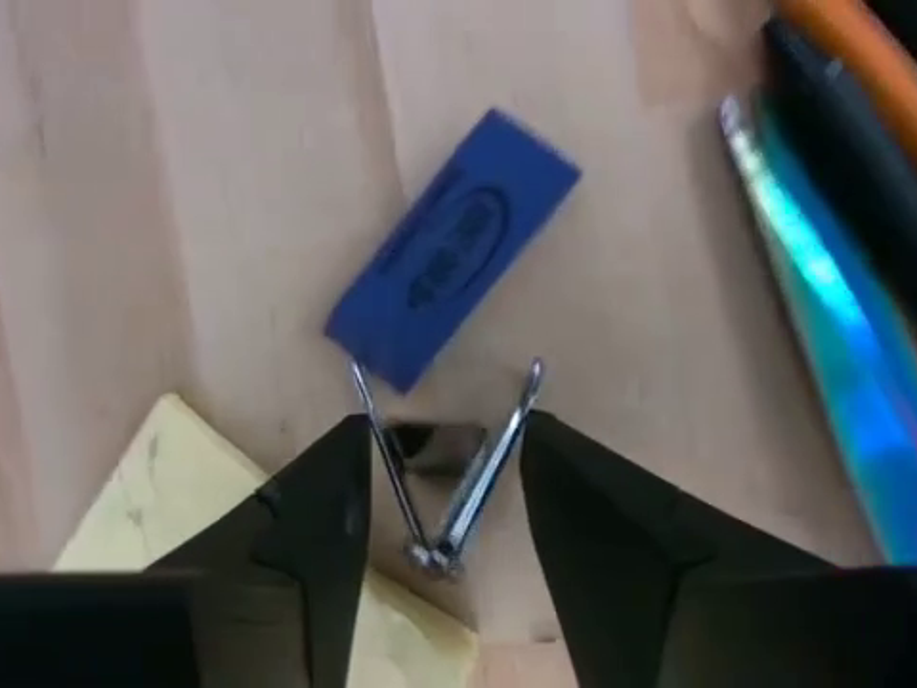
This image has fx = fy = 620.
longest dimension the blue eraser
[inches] ~2 in
